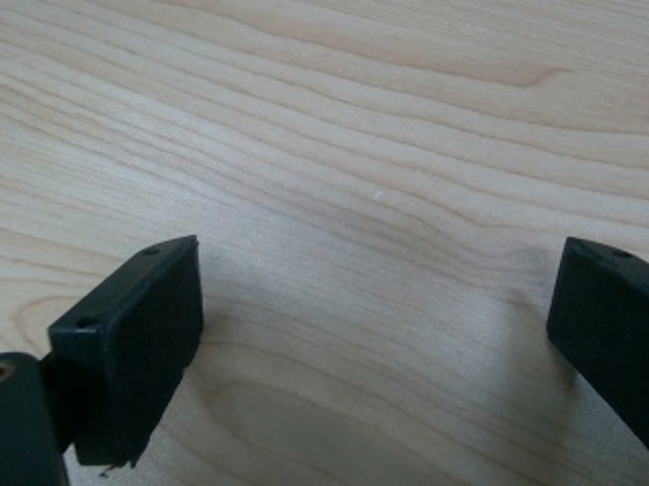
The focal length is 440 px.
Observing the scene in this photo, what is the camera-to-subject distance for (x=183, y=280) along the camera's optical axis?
83mm

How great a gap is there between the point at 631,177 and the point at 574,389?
0.209 feet

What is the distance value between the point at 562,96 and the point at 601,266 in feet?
0.27

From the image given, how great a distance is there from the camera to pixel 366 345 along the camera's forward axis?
10.1 centimetres

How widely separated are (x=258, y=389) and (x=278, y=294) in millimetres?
22

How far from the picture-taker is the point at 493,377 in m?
0.10

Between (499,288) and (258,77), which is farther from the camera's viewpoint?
(258,77)

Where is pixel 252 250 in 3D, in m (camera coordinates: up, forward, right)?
(-0.002, 0.113, -0.018)

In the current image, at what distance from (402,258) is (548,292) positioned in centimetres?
3.6

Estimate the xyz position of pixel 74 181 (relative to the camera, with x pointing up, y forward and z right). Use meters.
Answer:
(0.017, 0.124, -0.070)

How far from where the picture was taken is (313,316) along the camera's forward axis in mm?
104

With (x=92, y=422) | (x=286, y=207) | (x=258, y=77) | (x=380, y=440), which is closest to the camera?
(x=92, y=422)

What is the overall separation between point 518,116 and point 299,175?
68 mm

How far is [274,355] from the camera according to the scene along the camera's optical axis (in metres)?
0.10

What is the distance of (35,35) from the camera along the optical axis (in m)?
0.15

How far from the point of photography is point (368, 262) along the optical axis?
0.11 meters

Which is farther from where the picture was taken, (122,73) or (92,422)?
(122,73)

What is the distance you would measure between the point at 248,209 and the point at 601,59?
12.3 cm

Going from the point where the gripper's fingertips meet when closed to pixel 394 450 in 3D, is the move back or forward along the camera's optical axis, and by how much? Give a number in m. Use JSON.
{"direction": "back", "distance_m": 0.022}

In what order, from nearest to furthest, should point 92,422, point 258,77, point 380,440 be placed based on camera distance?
1. point 92,422
2. point 380,440
3. point 258,77

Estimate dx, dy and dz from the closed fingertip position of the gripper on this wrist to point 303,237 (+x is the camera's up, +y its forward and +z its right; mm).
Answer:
(8, 1, -16)

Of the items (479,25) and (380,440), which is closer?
(380,440)

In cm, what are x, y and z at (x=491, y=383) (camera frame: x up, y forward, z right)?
(-3.1, 9.6, 3.7)

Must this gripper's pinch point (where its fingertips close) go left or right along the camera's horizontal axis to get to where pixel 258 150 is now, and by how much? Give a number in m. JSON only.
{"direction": "left", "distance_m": 0.030}

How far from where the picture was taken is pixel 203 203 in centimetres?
11.9

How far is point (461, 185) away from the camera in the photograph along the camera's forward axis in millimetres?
120

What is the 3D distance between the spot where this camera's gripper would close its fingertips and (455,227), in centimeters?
2.5
